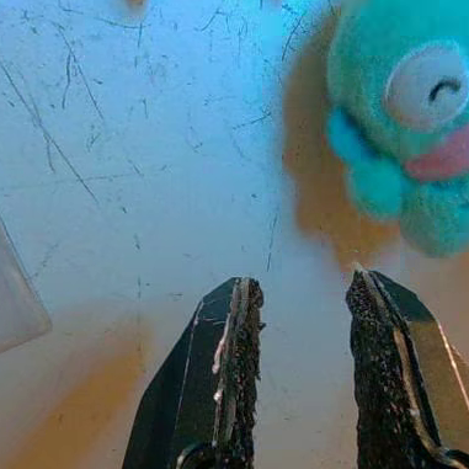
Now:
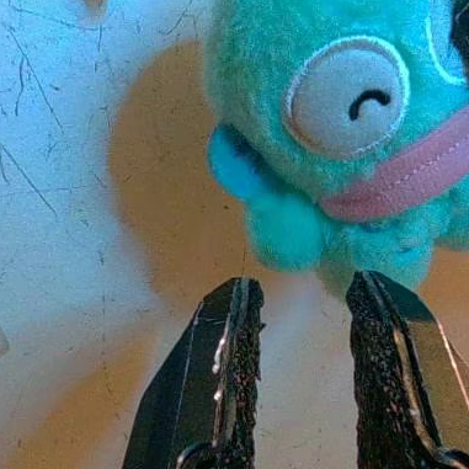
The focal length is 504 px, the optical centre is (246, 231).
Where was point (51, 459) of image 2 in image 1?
[88, 435]
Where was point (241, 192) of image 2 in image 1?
moved
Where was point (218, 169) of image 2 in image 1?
moved
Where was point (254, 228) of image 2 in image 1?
moved
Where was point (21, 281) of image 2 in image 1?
[64, 264]
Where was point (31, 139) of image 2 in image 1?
[76, 131]
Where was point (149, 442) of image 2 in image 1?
on the gripper
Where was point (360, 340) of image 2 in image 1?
on the gripper
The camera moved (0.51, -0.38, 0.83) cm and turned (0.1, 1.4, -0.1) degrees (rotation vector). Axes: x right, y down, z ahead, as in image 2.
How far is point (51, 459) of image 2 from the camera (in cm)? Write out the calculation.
Same point in image 1: (88, 435)
Lens distortion: small
Without the rotation = (88, 435) rotated by (-0.1, -1.4, 0.1) degrees = (74, 437)
Parallax in x = 74 - 51 = 23 px
Pixels from centre = 74 - 246 = -172 px
Depth = (focal length * move right - pixels from centre * move ahead) / parallax = (504 * 0.51 - (-172) * 0.83) / 23 = (257.04 - (-142.76)) / 23 = 399.8 / 23 = 17.4 cm
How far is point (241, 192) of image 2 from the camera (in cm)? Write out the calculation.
Same point in image 1: it moved, so can't triangulate
Depth: about 12.0 cm
